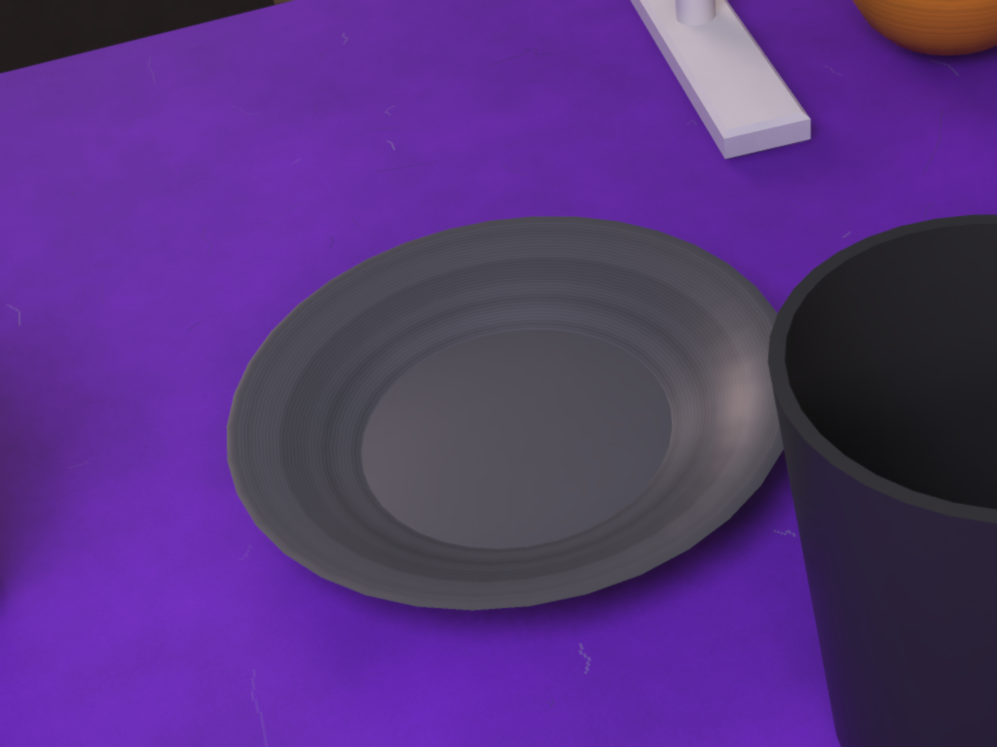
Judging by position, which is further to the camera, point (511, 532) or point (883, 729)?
point (511, 532)

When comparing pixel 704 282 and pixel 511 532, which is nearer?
pixel 511 532

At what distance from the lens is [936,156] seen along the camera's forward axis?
49.6 cm

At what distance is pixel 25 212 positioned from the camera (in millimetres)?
547

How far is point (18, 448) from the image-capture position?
0.45m

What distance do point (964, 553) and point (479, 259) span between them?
240 mm

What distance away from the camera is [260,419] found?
1.368ft

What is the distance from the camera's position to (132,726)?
367 mm

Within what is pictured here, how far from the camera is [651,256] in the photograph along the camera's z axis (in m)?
0.45

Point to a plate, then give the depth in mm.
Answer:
[508, 413], 426 mm

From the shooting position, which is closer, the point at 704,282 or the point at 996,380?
the point at 996,380

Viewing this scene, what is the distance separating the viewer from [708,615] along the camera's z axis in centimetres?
36.8

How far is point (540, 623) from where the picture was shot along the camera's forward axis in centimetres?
37.3

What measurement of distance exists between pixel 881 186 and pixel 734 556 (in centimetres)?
16.4

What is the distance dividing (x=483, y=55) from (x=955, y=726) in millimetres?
367

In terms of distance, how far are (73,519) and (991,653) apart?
260mm

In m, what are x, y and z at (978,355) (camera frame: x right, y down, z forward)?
(0.099, -0.004, 0.311)

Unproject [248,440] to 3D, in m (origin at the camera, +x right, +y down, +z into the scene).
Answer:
(-0.068, 0.018, 0.409)
